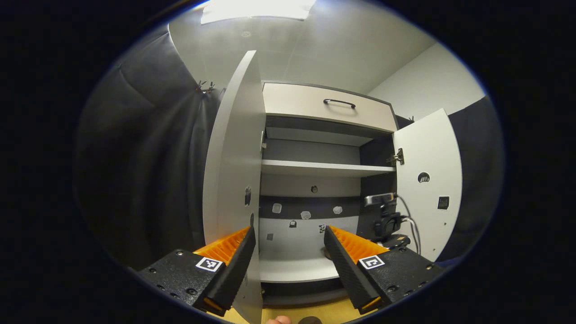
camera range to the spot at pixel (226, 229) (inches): 4.6
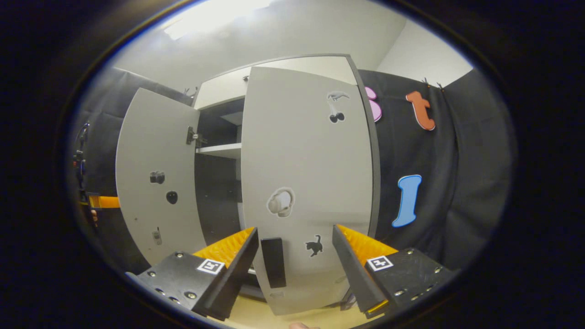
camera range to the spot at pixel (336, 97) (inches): 10.1
